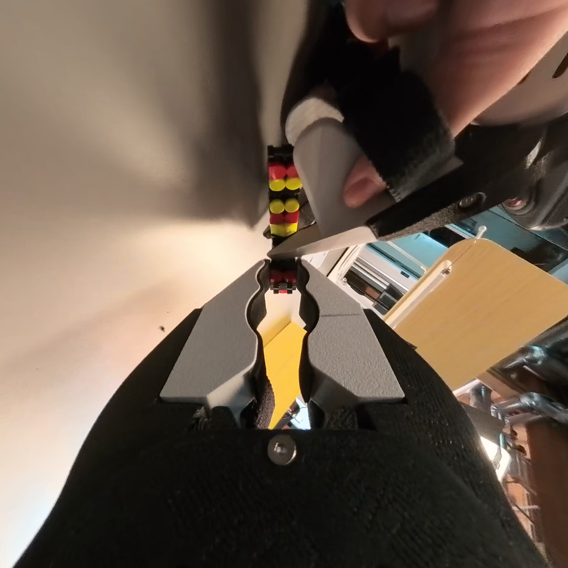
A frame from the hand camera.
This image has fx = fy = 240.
**depth check: the surface at (256, 426) vs the surface at (219, 409), which is farther**
The surface at (256, 426).

**Check whether the distance from the camera to the strip near (283, 196) exceeds 63 millimeters.**
Yes.

**I'd like to know which is nearer the camera: the surface at (263, 68) or the surface at (121, 398).**
The surface at (121, 398).

**distance camera the surface at (439, 182)**
94 millimeters.

**From the camera, how far is the surface at (120, 195)?**
80 millimeters.

**What's the camera's distance to the surface at (367, 185)?**
100 millimeters.

**How far is the strip near (283, 196) from the surface at (120, 195)?**
74 millimeters.

